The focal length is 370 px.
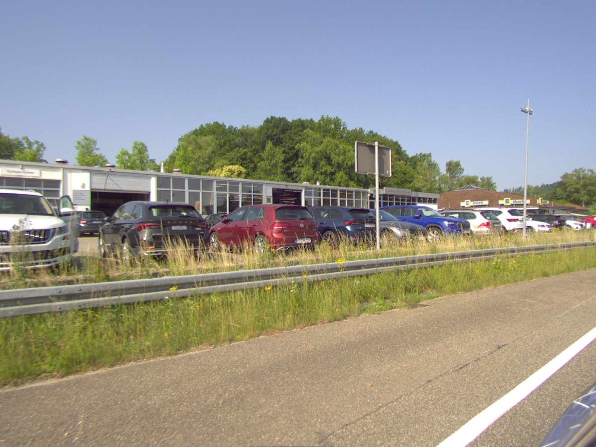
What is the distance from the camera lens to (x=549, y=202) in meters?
64.3

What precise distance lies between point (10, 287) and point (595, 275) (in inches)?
550

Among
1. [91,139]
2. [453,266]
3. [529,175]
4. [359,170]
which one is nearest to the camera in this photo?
[453,266]

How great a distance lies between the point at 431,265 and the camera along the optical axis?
8.96 meters

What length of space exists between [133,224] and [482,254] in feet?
30.7

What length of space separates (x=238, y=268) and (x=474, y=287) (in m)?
5.78

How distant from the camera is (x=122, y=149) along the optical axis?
2550 inches

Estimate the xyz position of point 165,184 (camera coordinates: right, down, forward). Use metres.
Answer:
(-11.87, -3.36, 32.89)

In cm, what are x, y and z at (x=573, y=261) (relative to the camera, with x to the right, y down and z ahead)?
(968, 128, 1329)

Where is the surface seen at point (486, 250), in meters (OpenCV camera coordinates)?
(5.48, 0.74, 10.94)

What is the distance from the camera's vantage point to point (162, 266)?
636 cm

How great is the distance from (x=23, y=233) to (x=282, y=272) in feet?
12.5

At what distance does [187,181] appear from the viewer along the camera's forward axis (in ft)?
97.8

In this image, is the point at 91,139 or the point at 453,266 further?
the point at 91,139

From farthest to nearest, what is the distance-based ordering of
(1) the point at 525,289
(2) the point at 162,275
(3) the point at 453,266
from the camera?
1. (3) the point at 453,266
2. (1) the point at 525,289
3. (2) the point at 162,275

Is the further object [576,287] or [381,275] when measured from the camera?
[576,287]

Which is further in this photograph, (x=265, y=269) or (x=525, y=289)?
(x=525, y=289)

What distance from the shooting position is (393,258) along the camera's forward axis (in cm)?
840

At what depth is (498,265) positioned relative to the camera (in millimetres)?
10768

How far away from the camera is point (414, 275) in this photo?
869 cm

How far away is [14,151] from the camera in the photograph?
65.7 metres

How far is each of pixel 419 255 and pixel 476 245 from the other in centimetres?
338

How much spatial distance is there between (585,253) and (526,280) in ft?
19.5
